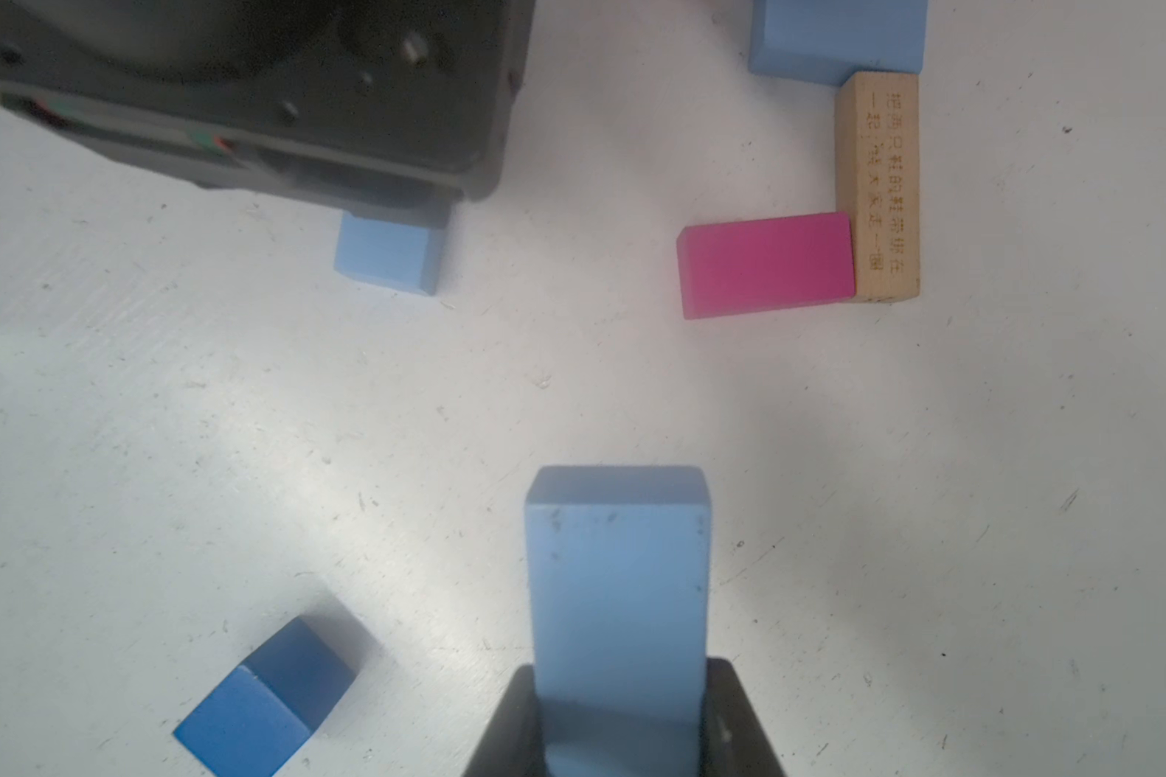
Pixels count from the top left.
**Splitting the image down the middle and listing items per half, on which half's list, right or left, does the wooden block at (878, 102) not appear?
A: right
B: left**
B

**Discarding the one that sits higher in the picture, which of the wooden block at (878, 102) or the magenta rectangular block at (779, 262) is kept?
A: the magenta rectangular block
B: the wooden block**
A

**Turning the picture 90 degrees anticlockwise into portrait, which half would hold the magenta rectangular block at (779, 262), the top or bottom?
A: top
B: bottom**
A

